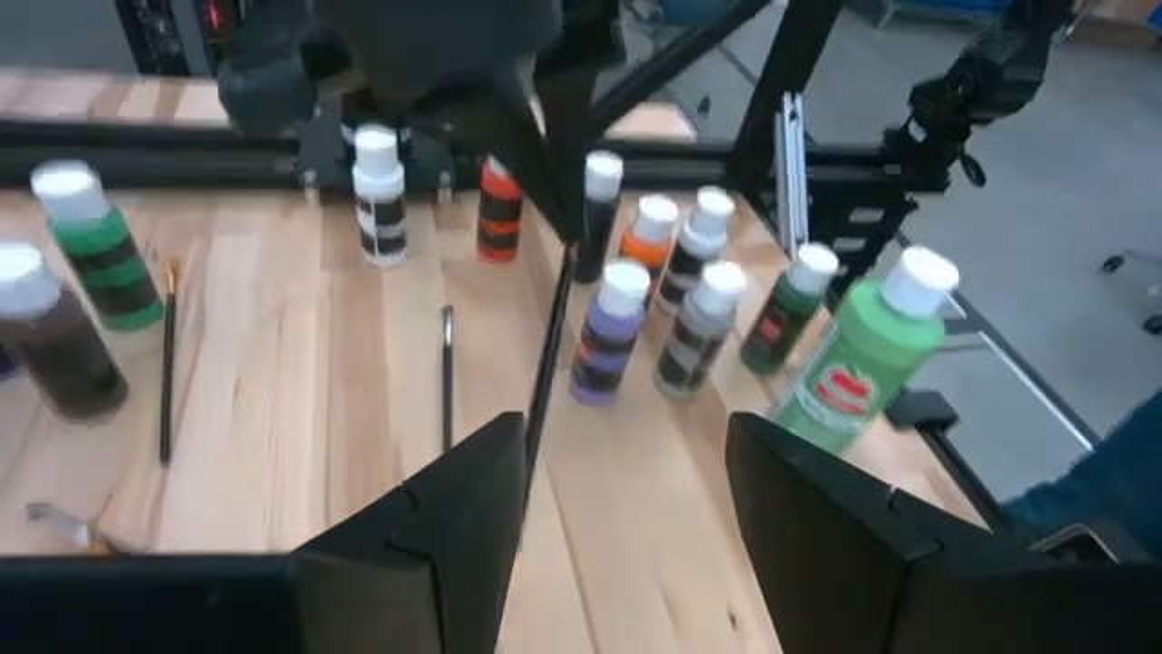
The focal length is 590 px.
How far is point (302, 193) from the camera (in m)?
0.49
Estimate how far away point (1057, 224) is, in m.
2.60
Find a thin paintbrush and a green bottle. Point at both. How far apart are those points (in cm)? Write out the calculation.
Thin paintbrush: pixel (171, 271), depth ≈ 40.5 cm
Green bottle: pixel (885, 333), depth ≈ 28.1 cm
Difference across the image ≈ 43.3 cm
Depth difference = 40.5 - 28.1 = 12.4 cm
Distance = √(difference across the image² + depth difference²) = √(43.3² + 12.4²) = 45.0 cm
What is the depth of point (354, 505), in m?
0.31
